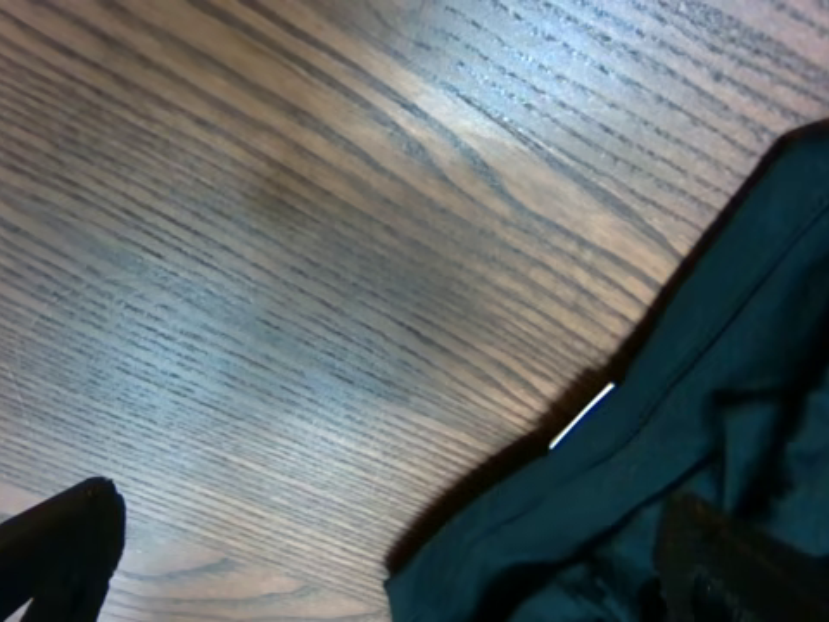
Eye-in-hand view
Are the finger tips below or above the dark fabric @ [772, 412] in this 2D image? below
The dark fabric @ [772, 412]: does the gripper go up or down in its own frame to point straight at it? down
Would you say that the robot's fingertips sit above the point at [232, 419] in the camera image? no
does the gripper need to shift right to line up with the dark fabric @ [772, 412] yes
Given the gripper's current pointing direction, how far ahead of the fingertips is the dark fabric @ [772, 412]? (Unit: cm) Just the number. 6.4
